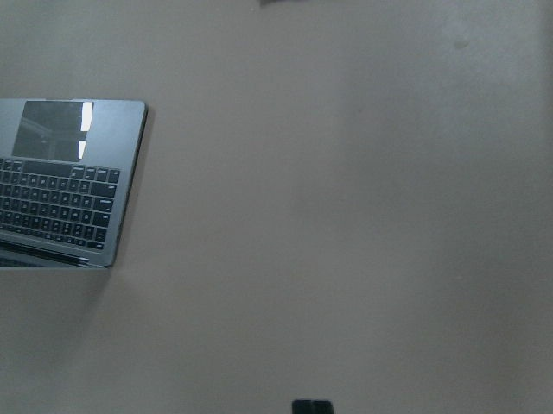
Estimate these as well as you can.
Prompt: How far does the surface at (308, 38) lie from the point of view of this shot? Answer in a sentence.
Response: Seen from the camera, the surface at (308, 38) lies at a depth of 44.4 cm.

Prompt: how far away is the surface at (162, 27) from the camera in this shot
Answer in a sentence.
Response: The estimated depth of the surface at (162, 27) from the camera is 52.5 cm.

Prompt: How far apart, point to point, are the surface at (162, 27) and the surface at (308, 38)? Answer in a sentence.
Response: The Euclidean distance from the surface at (162, 27) to the surface at (308, 38) measures 20.8 cm.

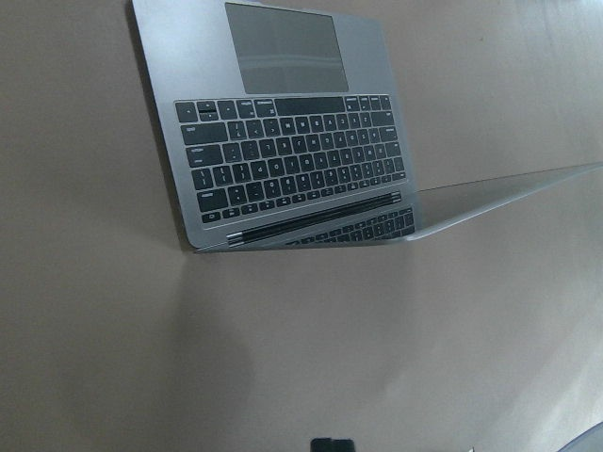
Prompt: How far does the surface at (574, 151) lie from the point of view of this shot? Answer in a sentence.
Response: Seen from the camera, the surface at (574, 151) lies at a depth of 89.7 cm.

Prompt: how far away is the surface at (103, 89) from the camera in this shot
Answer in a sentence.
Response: The estimated depth of the surface at (103, 89) from the camera is 32.4 cm.

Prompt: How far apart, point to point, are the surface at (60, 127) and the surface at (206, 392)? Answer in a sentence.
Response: The Euclidean distance from the surface at (60, 127) to the surface at (206, 392) measures 22.6 cm.

